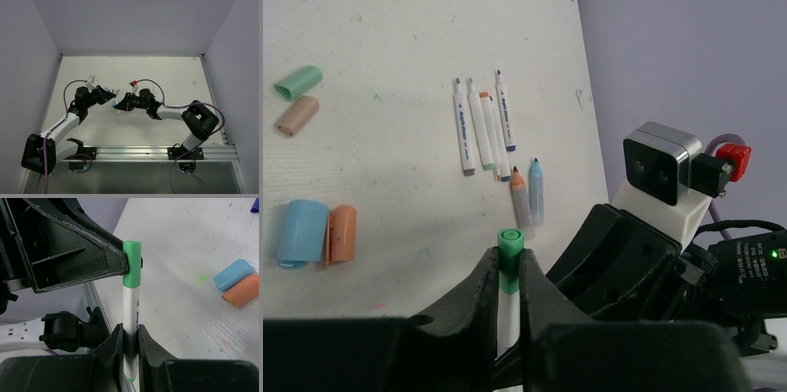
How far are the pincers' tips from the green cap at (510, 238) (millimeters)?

Distance is 12 millimeters.

